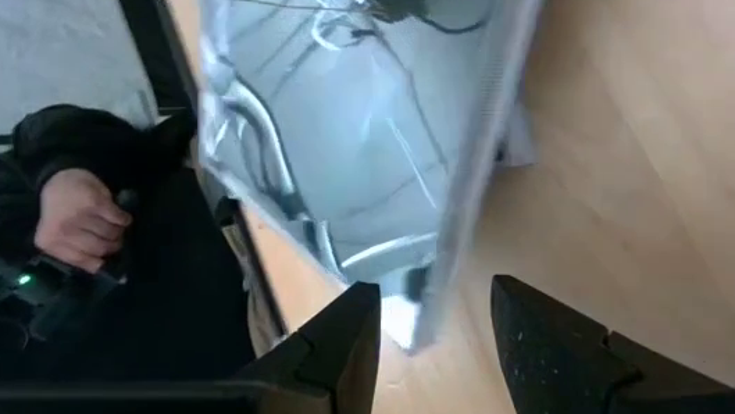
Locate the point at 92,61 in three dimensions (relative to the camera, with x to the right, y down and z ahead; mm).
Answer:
(-1284, -679, 2187)

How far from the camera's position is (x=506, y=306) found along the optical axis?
0.302 feet

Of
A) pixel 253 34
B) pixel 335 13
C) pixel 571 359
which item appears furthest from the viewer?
pixel 253 34

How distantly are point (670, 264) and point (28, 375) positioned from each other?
27.29 inches

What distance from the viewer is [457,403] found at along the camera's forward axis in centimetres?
14.3

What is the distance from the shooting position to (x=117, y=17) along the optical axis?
2.303 meters

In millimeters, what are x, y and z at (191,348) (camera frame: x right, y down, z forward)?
(-255, 205, 664)

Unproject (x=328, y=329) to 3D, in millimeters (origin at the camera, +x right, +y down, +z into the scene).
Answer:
(-6, 20, 75)

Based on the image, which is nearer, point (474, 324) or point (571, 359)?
point (571, 359)

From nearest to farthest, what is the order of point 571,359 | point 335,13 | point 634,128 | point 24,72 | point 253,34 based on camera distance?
point 571,359
point 634,128
point 335,13
point 253,34
point 24,72

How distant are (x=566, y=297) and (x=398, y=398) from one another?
0.291 ft

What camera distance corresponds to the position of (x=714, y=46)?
7.4 centimetres

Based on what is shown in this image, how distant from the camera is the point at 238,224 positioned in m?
0.260

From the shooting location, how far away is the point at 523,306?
85mm

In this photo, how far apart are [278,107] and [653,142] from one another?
104 mm

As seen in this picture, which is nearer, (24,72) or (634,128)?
(634,128)

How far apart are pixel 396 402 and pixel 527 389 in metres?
0.098

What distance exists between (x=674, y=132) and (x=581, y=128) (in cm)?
1.8

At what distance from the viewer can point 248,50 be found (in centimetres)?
15.1

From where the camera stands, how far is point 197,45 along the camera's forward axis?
0.248 meters

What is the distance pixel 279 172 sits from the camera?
0.149 meters

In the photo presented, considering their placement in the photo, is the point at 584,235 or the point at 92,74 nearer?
the point at 584,235
